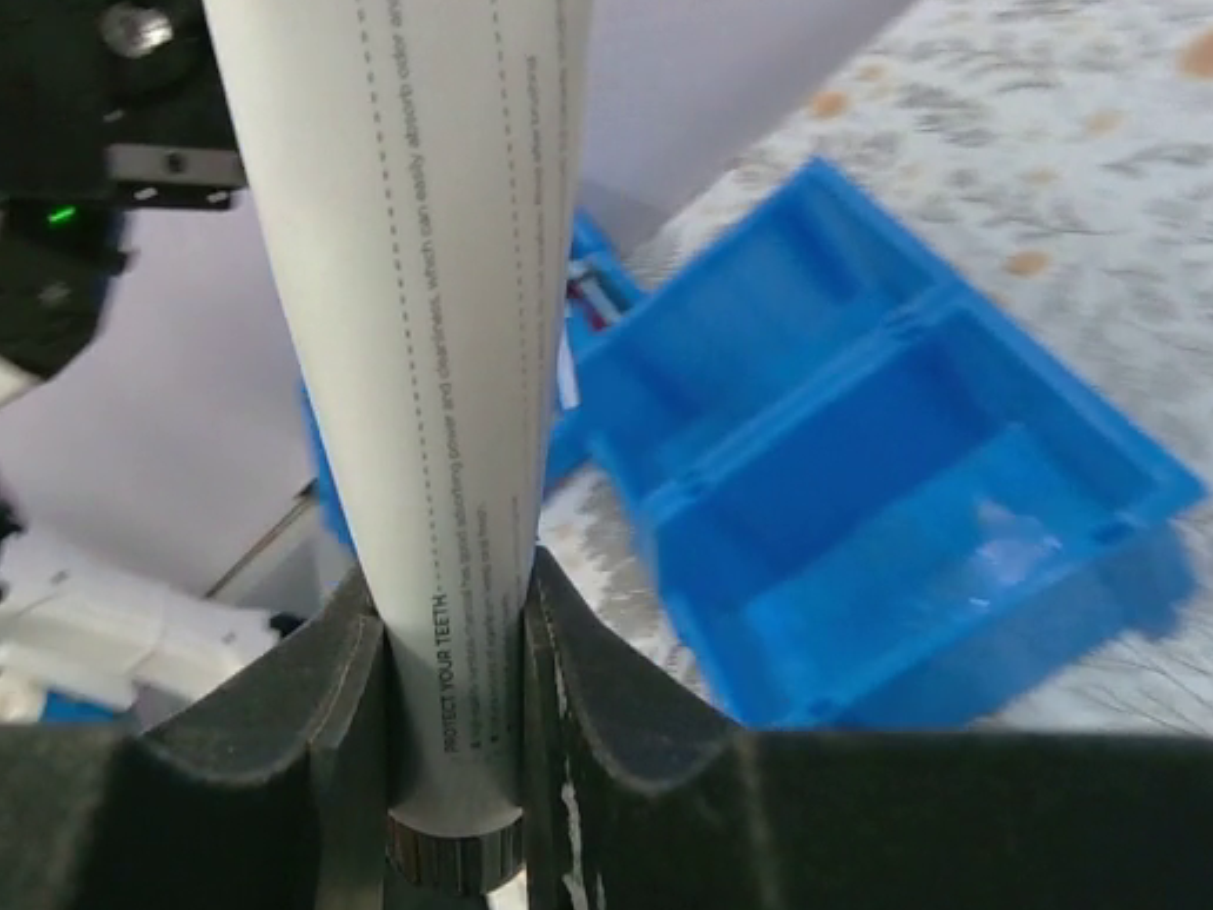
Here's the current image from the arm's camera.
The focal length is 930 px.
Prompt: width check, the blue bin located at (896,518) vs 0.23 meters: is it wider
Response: Yes.

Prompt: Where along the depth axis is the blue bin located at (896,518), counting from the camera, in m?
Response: 0.539

